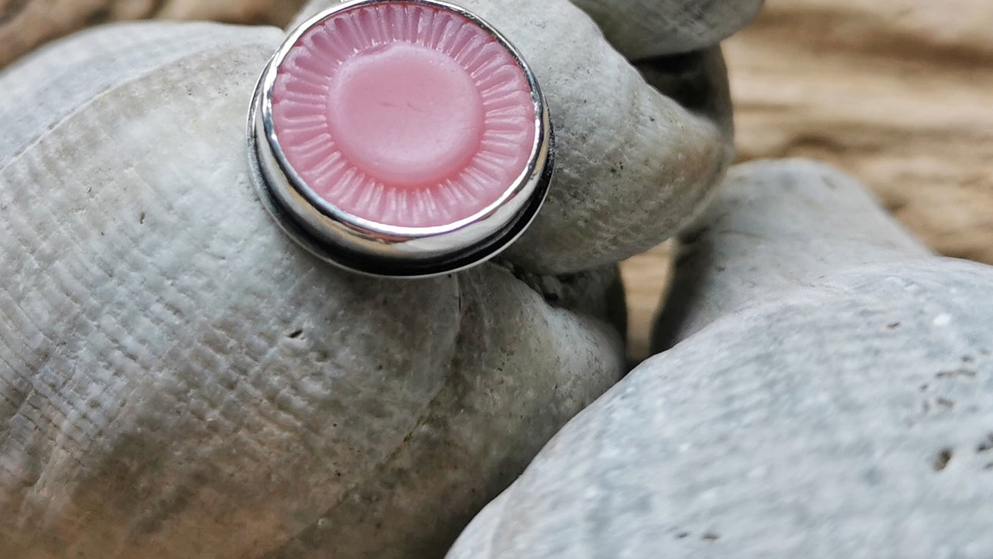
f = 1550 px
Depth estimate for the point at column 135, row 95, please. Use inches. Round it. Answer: ~3 inches.
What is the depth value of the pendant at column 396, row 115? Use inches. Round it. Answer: ~3 inches.
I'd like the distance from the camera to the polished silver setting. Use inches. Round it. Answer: ~3 inches.
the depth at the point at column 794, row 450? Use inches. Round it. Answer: ~3 inches.
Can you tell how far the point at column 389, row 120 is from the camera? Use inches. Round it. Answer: ~3 inches.
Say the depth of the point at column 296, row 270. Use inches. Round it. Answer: ~3 inches.
